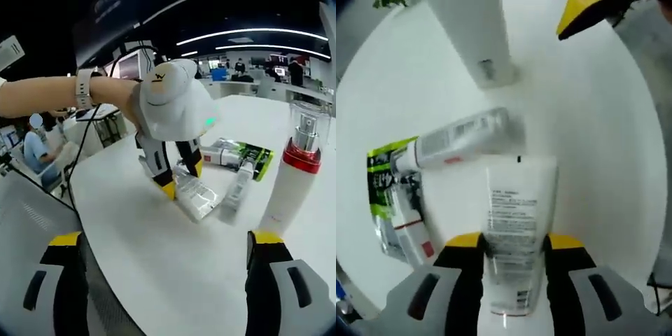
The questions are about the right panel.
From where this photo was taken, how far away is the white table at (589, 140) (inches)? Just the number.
4.7

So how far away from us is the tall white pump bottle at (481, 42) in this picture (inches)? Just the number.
2.9

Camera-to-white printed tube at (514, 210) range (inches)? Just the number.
4.3

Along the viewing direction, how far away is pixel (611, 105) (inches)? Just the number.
4.6

